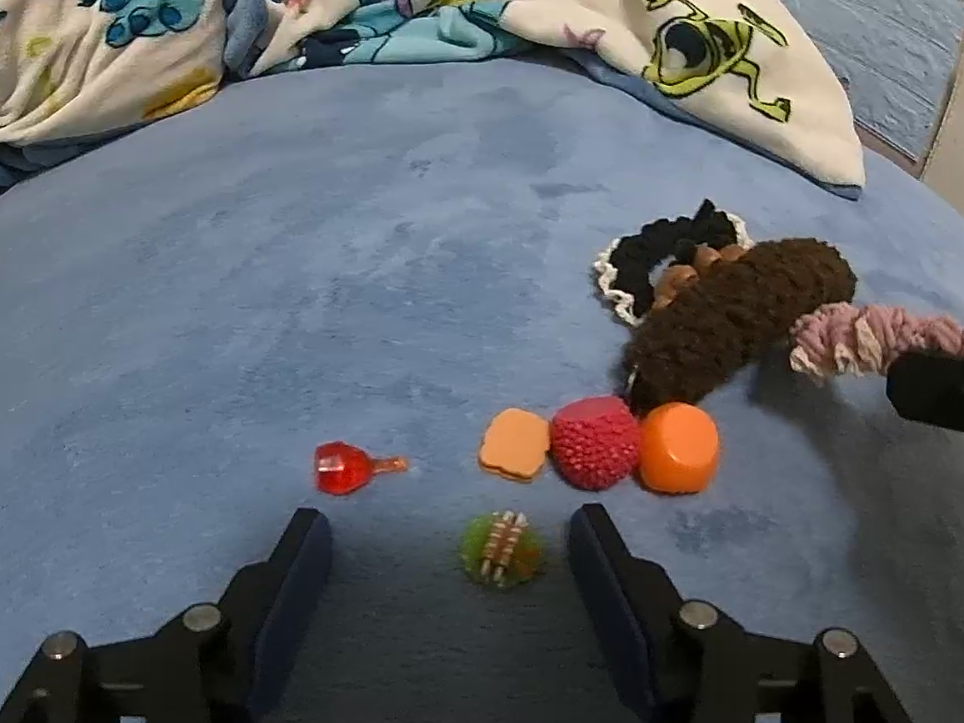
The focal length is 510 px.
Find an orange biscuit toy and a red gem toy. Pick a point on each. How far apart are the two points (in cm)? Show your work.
Orange biscuit toy: at (513, 446), depth: about 13.8 cm
Red gem toy: at (345, 469), depth: about 13.2 cm
Difference in the image plane: about 4.5 cm
Depth difference = 13.8 - 13.2 = 0.6 cm
Distance = sqrt(difference in the image plane^2 + depth difference^2) = sqrt(4.5^2 + 0.6^2) = 4.5 cm
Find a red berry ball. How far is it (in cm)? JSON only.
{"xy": [595, 444], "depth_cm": 12.3}
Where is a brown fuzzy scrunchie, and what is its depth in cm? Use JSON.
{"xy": [741, 325], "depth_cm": 13.4}
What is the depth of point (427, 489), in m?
0.135
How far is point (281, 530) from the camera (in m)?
0.127
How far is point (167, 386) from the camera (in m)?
0.158
